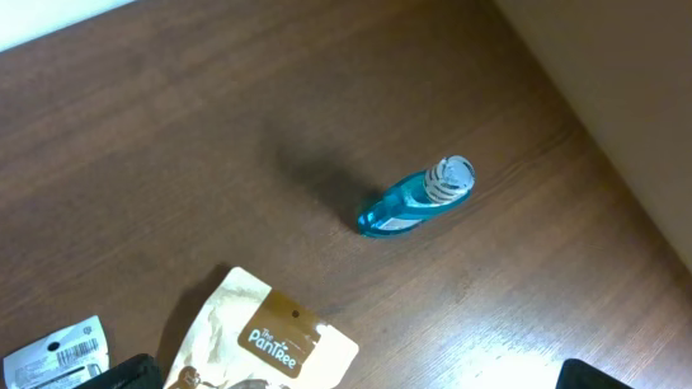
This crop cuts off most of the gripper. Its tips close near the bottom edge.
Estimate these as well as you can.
left/right shift for the blue bottle = right by 2.2 inches
range to the cream packet at (263, 357) from gripper tips = 12.5 inches
the barcode side relative to gripper (left/right) = left
fingertip approach distance the blue bottle = 9.6 inches
